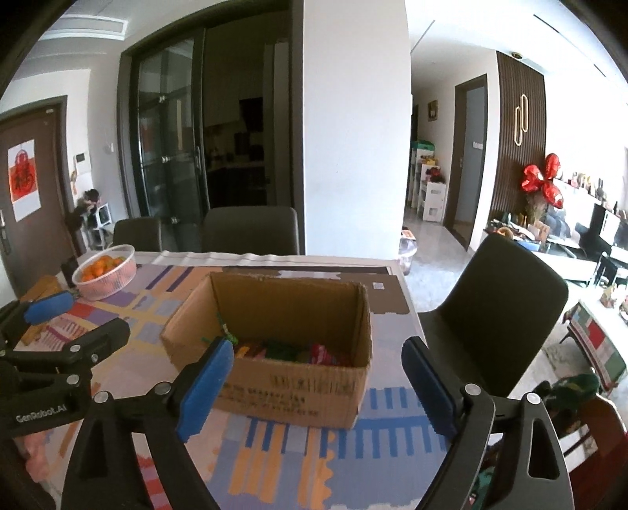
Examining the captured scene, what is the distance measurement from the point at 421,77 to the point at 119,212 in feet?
14.28

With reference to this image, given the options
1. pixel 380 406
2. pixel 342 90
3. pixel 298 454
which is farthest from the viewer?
pixel 342 90

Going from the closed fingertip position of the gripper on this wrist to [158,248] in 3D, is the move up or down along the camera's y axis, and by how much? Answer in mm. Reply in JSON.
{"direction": "up", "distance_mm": 120}

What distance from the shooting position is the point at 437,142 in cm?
311.1

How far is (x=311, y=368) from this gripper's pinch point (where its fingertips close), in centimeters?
8.8

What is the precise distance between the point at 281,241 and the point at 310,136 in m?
0.75

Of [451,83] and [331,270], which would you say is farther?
[451,83]

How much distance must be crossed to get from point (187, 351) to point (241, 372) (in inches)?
2.53

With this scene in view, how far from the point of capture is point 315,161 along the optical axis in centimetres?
126.1

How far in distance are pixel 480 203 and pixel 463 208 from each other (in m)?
0.89

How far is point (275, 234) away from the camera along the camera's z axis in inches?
31.97

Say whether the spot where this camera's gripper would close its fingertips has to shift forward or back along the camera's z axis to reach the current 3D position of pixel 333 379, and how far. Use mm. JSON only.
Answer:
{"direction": "forward", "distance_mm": 77}

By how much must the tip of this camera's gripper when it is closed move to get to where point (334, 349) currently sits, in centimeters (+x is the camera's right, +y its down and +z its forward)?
(2.7, 9.3, 25.0)

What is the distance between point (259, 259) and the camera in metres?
0.70

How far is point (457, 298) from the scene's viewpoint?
0.71m

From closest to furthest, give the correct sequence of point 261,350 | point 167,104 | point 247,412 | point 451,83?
point 247,412, point 261,350, point 167,104, point 451,83

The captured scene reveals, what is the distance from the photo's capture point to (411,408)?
0.971ft

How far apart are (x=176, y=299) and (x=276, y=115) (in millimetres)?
1318

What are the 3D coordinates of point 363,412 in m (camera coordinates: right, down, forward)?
(0.066, 0.203, 0.298)

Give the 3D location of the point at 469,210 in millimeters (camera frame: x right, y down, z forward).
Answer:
(2075, -811, 2769)

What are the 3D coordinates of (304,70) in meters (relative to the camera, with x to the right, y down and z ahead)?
(-0.070, -1.090, 0.986)

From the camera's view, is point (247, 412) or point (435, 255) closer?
point (247, 412)

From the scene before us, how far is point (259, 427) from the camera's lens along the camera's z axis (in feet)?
0.91

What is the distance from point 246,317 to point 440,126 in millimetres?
3983

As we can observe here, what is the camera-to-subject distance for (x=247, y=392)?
243 mm

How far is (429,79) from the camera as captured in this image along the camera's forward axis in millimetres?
2611

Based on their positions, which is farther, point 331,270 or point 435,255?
point 435,255
